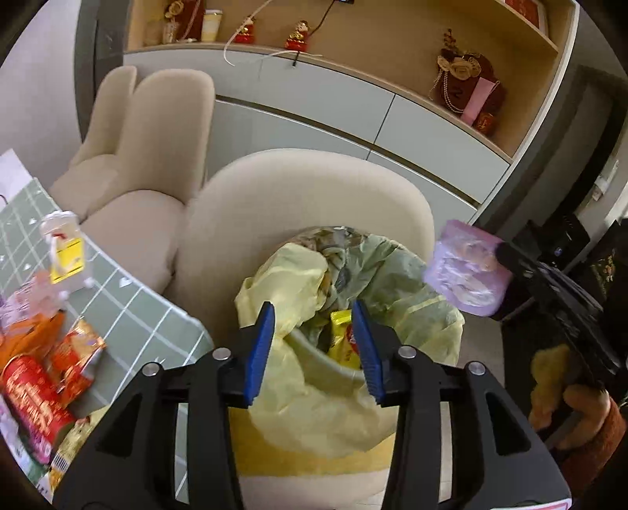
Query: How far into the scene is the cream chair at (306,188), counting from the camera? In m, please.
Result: About 0.276 m.
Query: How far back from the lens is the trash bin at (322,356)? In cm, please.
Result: About 16.8 cm.
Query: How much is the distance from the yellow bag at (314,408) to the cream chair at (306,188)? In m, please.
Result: About 0.228 m.
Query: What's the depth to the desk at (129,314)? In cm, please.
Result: About 19.7 cm.
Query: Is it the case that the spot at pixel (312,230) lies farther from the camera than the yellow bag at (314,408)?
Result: Yes.
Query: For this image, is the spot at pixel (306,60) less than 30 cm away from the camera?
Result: No.
